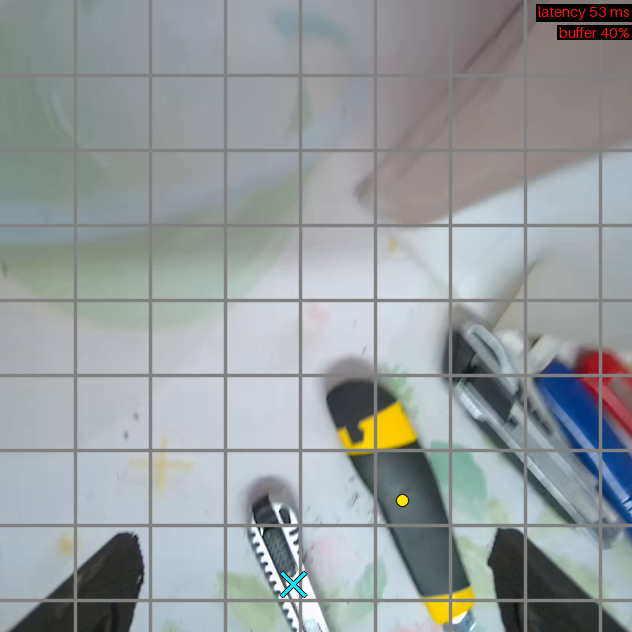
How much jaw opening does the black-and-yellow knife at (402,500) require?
To grasp the black-and-yellow knife at (402,500), the gripper must open about 1.3 in.
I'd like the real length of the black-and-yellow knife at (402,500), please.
The overall length of the black-and-yellow knife at (402,500) works out to 6.1 in.
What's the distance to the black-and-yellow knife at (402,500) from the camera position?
In this image, the depth of the black-and-yellow knife at (402,500) is roughly 8.3 in.
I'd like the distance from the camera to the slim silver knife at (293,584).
From the lens, the slim silver knife at (293,584) is about 8.6 in away.
